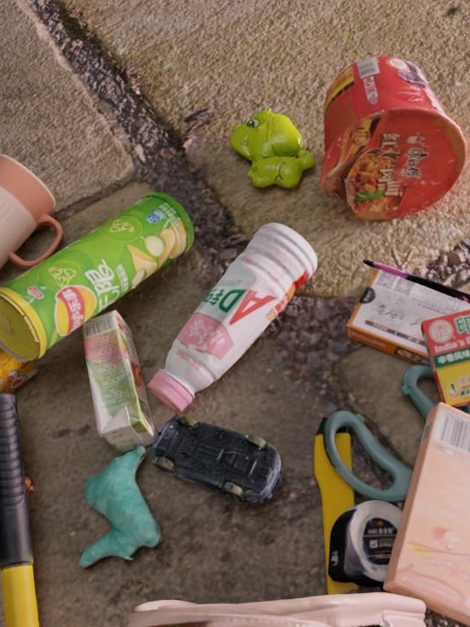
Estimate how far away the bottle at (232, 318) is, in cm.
74.7
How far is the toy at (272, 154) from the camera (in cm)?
86.3
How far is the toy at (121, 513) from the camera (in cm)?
68.7
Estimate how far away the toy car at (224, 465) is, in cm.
69.5
